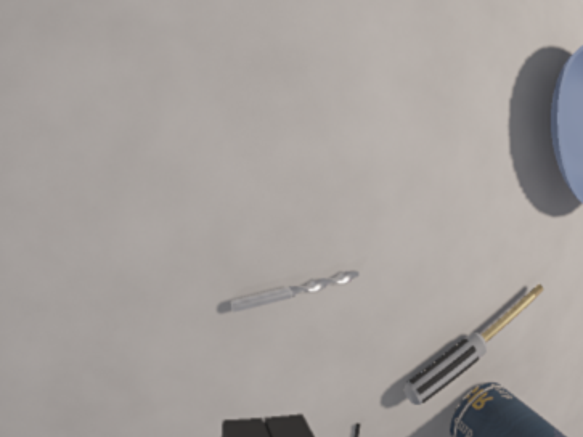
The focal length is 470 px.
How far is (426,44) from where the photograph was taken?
0.259 m

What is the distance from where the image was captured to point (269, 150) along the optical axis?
0.785 ft

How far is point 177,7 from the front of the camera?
213 millimetres

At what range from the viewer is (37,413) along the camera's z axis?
224mm

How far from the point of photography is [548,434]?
247mm

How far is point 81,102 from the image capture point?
0.205 metres

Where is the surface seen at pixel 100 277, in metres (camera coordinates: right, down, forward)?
(-0.096, 0.030, 0.223)

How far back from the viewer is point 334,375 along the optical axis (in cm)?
27.6

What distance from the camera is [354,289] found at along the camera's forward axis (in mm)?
269

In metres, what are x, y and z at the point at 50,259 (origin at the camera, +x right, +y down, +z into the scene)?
(-0.120, 0.021, 0.213)
